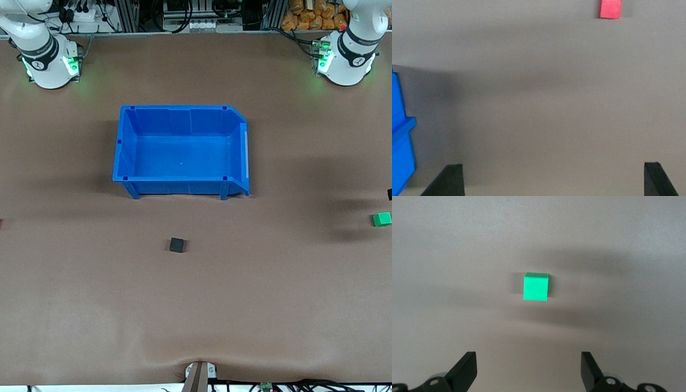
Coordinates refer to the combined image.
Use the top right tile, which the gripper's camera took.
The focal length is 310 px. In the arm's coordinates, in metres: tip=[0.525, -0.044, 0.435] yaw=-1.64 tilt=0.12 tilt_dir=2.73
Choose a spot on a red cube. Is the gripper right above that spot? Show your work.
Red cube: pixel (609, 8)
Going straight down, the gripper lands at: (576, 34)
Gap right in the picture ≈ 0.061 m
Gap up in the picture ≈ 0.052 m
Picture right, in the arm's axes = (cos(yaw), sin(yaw)) = (cos(-1.64), sin(-1.64)) = (-0.069, -0.998)
Picture up, in the arm's axes = (-sin(yaw), cos(yaw)) = (0.998, -0.069)
Move = gap right × picture right + gap up × picture up = 0.061 × (-0.069, -0.998) + 0.052 × (0.998, -0.069) = (0.048, -0.064) m
Target = tip + move = (0.525, -0.044) + (0.048, -0.064) = (0.573, -0.108) m
Distance to move = √(0.048² + (-0.064)²) = 0.080 m
Lined up (within 0.02 m)? 0.080 ≥ 0.02, so no
